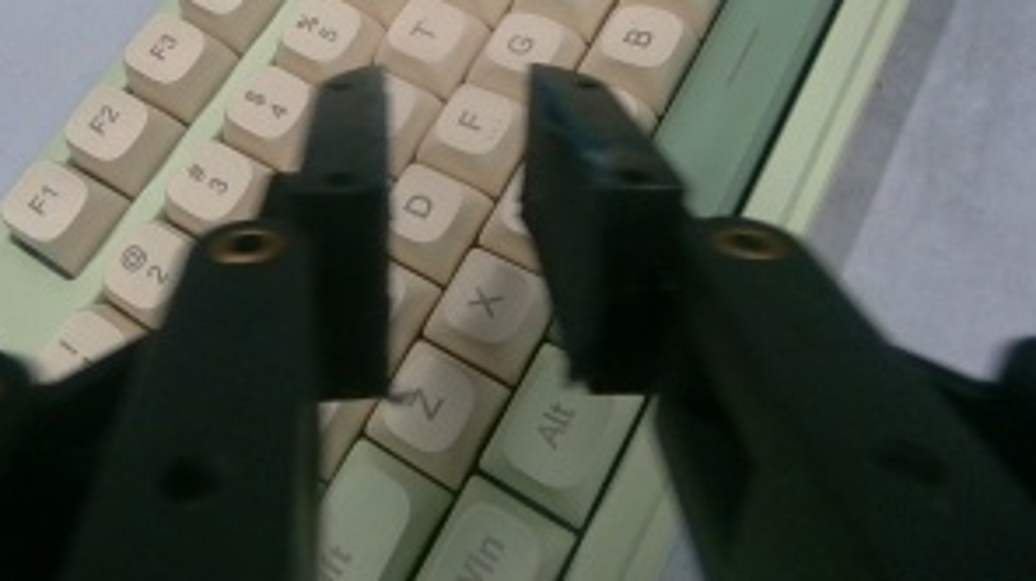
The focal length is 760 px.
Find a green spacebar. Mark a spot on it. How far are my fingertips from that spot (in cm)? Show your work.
Where the fingertips would meet: pixel (450, 149), depth ≈ 10.8 cm
Green spacebar: pixel (712, 138), depth ≈ 12.9 cm
Forward = object depth - fingertip depth = 12.9 - 10.8 = 2.1 cm
Right of the fingertips ≈ 4.5 cm
Down from the fingertips ≈ -0.3 cm
Distance = √(forward² + right² + down²) = √(2.1² + 4.5² + (-0.3)²) = 5.0 cm
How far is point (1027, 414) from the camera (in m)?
0.060
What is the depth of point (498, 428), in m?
0.118
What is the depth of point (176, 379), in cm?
6.1
